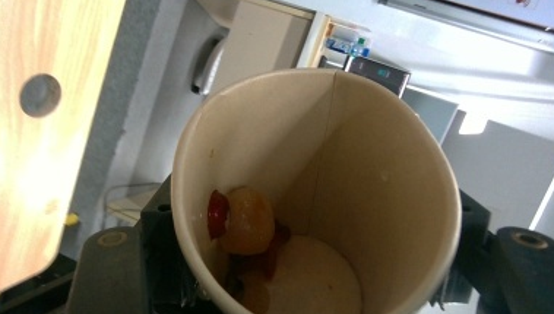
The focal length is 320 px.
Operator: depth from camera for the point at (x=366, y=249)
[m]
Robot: Around 0.121m.
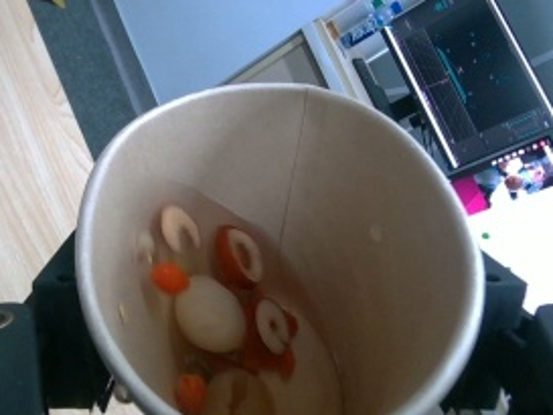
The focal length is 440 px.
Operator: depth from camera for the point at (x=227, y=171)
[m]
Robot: Around 0.113m.
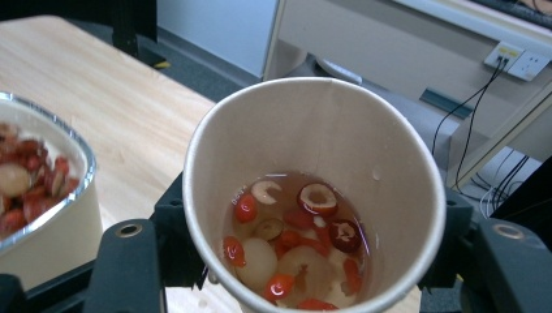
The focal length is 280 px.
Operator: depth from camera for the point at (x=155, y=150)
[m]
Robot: Around 0.382m.
